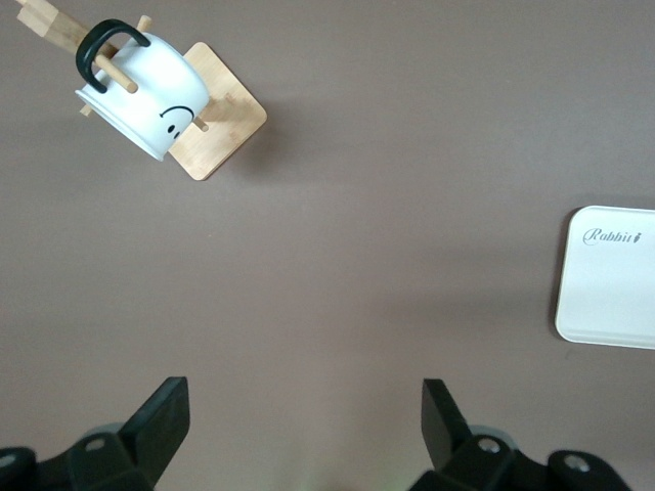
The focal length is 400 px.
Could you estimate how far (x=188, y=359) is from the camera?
2.259 feet

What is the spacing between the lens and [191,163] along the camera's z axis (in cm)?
64.3

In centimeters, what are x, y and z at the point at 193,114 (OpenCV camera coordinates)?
(-13.8, -13.7, 39.8)

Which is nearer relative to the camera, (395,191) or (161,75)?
(161,75)

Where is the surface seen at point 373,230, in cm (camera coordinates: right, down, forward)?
(6.9, -3.1, 64.6)

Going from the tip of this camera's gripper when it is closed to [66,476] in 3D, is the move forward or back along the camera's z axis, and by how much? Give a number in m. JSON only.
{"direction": "back", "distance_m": 0.066}

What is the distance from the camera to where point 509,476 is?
9.6 centimetres

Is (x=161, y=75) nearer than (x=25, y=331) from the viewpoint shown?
Yes

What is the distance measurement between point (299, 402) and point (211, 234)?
0.33 m

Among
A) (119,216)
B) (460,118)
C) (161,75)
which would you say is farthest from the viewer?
(119,216)

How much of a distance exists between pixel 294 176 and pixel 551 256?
17.06 inches

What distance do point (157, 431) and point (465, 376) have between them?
0.63m

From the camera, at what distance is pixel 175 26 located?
0.63 metres

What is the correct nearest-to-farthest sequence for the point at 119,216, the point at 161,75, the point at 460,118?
1. the point at 161,75
2. the point at 460,118
3. the point at 119,216

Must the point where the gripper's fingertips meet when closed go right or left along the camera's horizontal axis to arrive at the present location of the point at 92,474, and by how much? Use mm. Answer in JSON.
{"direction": "left", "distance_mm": 47}

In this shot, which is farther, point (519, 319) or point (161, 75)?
point (519, 319)

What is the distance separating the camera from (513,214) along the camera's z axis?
63.0 cm

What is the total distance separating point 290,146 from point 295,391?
0.41m

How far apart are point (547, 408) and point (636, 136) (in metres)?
0.46

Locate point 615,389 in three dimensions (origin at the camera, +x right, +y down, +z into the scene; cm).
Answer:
(47.2, 23.1, 65.1)

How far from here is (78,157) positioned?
0.66 metres

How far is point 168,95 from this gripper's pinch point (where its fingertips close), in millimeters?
319

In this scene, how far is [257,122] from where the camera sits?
24.78 inches

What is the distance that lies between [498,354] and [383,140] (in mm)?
400

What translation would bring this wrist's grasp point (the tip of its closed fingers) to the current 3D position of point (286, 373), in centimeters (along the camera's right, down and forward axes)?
(-6.7, 15.1, 51.7)

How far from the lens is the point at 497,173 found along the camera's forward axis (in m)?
0.62

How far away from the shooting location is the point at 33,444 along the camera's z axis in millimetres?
724
